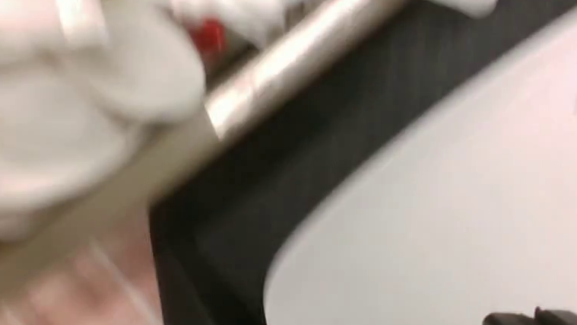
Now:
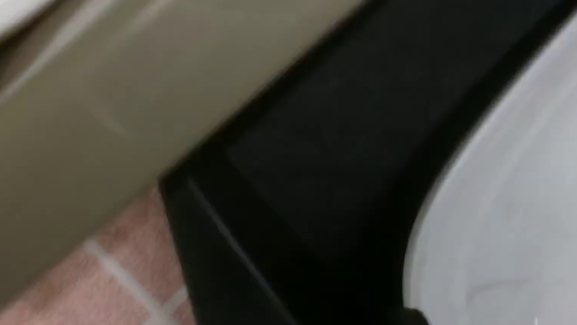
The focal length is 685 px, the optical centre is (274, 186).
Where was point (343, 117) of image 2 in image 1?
[256, 206]
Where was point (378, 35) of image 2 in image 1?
[275, 165]
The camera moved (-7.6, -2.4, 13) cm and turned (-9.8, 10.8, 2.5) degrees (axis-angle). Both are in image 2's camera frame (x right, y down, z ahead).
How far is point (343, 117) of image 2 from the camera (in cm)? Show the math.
Same point in image 1: (256, 206)
Lens distortion: small
Without the rotation = (256, 206) rotated by (9.8, -10.8, -2.5) degrees = (122, 91)
Shift in x = 122 − 343 = -221 px
Pixels from centre = 122 − 274 = -152 px
Depth = (focal length × move right − pixels from centre × move ahead) ÷ shift = (685 × (-7.6) − (-152) × 13) ÷ (-221) = (-5206 − (-1976)) ÷ (-221) = -3230 ÷ (-221) = 14.6 cm
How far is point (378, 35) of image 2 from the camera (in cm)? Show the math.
Same point in image 1: (275, 165)
Lens distortion: small
Without the rotation = (275, 165) rotated by (9.8, -10.8, -2.5) degrees = (139, 47)
Shift in x = 139 − 378 = -239 px
Pixels from centre = 139 − 274 = -135 px
Depth = (focal length × move right − pixels from centre × move ahead) ÷ shift = (685 × (-7.6) − (-135) × 13) ÷ (-239) = (-5206 − (-1755)) ÷ (-239) = -3451 ÷ (-239) = 14.4 cm
